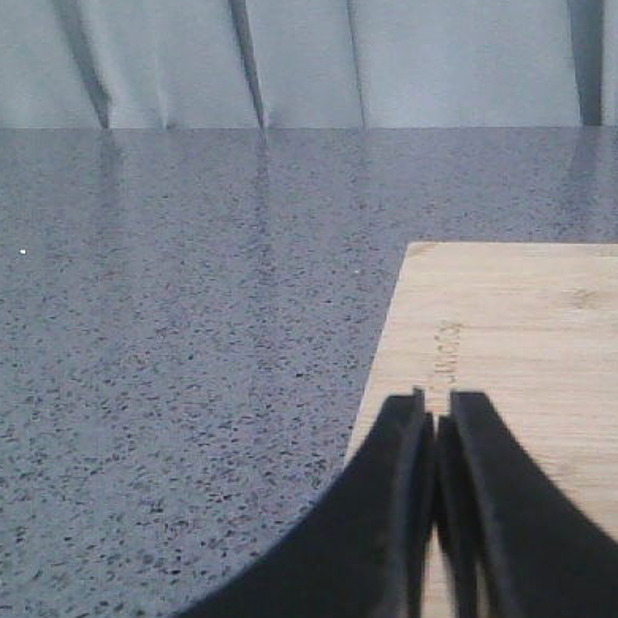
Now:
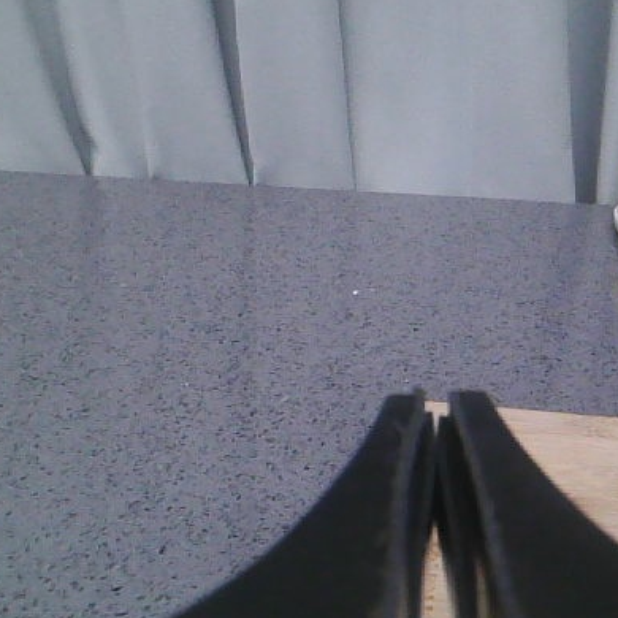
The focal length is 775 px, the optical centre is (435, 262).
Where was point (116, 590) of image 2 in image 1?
[148, 387]
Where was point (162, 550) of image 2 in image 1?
[191, 360]
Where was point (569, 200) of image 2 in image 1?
[575, 123]
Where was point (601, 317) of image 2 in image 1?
[612, 196]
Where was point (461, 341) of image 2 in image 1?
[475, 218]
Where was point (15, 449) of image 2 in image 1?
[44, 303]
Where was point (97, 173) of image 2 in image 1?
[113, 126]
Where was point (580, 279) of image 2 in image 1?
[590, 173]
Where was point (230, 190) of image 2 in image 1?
[243, 135]
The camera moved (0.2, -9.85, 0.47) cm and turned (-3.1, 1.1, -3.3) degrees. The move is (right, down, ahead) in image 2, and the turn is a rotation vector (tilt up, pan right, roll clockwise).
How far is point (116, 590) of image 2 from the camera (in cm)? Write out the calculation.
In image 1: (148, 387)
Lens distortion: small
Corrected for the turn = (148, 387) rotated by (3.1, -1.1, 3.3) degrees = (127, 328)
Shift in y = 328 - 590 = -262 px
Pixels from centre = 328 - 262 = 66 px
Depth = (focal length * move down - pixels from centre * move ahead) / shift = (775 * (-9.85) - 66 * 0.47) / (-262) = (-7633.75 - 31.02) / (-262) = -7664.77 / (-262) = 29.3 cm
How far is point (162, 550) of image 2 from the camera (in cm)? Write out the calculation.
In image 1: (191, 360)
Lens distortion: small
Corrected for the turn = (191, 360) rotated by (3.1, -1.1, 3.3) degrees = (172, 304)
Shift in y = 304 - 550 = -246 px
Pixels from centre = 304 - 262 = 42 px
Depth = (focal length * move down - pixels from centre * move ahead) / shift = (775 * (-9.85) - 42 * 0.47) / (-246) = (-7633.75 - 19.74) / (-246) = -7653.49 / (-246) = 31.1 cm
